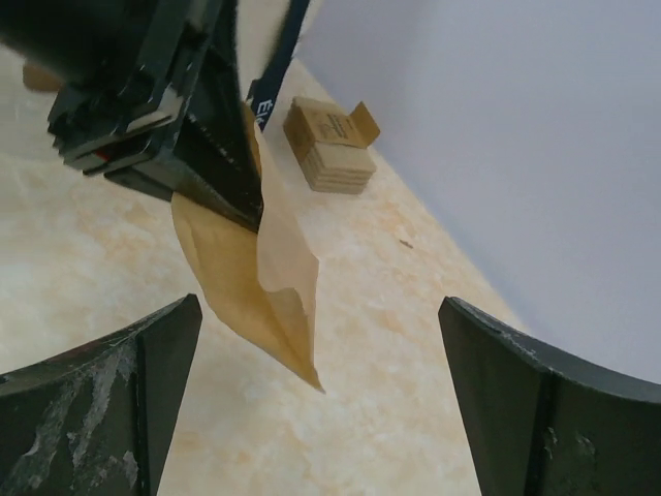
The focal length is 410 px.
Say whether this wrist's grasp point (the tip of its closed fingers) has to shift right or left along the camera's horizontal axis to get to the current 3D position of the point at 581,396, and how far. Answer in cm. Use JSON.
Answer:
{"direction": "right", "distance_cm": 4.7}

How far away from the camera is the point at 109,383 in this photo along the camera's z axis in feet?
0.282

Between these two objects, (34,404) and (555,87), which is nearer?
(34,404)

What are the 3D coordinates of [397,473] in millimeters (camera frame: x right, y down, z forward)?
(66, 220, 397)

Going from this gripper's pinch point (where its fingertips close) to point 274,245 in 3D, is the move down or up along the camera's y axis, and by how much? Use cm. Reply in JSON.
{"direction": "up", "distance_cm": 2.3}

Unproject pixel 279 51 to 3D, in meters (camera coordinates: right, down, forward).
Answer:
(-0.049, -0.193, 0.389)

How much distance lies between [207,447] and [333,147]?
422 mm

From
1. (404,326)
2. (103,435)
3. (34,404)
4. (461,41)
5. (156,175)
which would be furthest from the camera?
(461,41)

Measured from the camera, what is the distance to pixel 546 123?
566 millimetres

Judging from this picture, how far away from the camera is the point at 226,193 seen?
189 millimetres

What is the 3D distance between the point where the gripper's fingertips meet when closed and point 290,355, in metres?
0.046

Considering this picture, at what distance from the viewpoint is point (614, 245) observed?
0.554 m

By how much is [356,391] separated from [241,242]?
28.8cm

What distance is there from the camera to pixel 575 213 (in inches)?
22.62

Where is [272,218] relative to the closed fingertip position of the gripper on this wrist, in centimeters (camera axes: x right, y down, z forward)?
(-2.2, -3.5, 3.2)

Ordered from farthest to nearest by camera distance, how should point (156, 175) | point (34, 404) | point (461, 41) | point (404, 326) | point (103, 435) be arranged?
1. point (461, 41)
2. point (404, 326)
3. point (156, 175)
4. point (103, 435)
5. point (34, 404)

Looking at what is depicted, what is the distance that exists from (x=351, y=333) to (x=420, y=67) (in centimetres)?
46.1

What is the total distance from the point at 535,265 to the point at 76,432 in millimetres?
670

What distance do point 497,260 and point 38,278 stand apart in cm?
62.2

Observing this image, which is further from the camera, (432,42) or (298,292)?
(432,42)

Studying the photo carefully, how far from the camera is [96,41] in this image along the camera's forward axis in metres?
0.134

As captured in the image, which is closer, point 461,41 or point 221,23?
point 221,23

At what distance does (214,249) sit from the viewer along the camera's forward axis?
7.27 inches

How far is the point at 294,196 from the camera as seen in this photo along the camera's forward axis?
564 mm

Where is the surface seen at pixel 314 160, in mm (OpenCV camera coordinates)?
(-23, -130, 580)

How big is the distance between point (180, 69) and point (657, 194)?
589mm

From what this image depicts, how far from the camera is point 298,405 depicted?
389mm
